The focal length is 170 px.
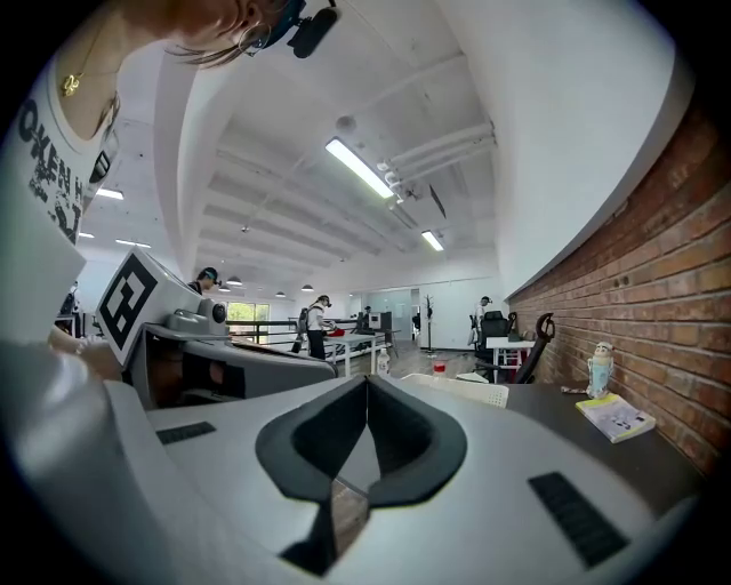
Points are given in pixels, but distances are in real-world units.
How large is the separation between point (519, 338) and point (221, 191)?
17.689 ft

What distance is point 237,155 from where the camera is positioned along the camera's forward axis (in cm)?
182.8

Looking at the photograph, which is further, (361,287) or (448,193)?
(361,287)

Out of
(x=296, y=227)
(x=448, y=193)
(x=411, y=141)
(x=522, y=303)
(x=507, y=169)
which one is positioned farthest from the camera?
(x=296, y=227)

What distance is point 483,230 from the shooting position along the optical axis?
3.716 m

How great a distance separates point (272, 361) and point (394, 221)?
452.1 centimetres

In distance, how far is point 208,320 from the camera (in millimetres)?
117

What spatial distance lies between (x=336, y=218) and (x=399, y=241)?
2.080m

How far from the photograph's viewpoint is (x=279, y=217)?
3884 millimetres

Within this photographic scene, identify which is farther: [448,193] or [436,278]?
[436,278]

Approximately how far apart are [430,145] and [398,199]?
1019mm

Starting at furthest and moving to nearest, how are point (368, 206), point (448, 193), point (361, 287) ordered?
1. point (361, 287)
2. point (368, 206)
3. point (448, 193)

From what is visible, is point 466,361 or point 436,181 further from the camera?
point 466,361

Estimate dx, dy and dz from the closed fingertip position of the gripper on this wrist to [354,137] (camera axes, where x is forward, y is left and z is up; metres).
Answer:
(1.633, 0.159, 1.982)

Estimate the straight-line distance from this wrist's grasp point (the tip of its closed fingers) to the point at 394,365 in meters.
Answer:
4.064

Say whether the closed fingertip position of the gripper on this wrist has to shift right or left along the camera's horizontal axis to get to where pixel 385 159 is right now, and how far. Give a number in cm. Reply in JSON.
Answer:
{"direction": "right", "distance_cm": 20.6}

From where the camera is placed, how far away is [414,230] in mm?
4526

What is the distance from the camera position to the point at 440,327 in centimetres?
496.2

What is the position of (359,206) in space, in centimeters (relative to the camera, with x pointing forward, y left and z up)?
(354.4, 18.9, 185.7)

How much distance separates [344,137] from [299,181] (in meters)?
1.326

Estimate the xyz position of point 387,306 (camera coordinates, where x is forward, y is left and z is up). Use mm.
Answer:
(5886, -688, -551)

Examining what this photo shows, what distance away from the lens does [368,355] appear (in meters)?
4.755

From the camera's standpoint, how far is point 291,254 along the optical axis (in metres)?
5.668

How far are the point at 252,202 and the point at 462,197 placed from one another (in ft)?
13.538

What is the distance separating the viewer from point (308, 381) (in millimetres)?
102

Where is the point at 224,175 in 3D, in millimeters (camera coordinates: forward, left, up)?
(2195, 2568, 2071)

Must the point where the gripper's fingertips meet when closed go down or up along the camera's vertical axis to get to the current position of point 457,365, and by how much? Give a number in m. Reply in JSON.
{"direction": "down", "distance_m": 1.601}
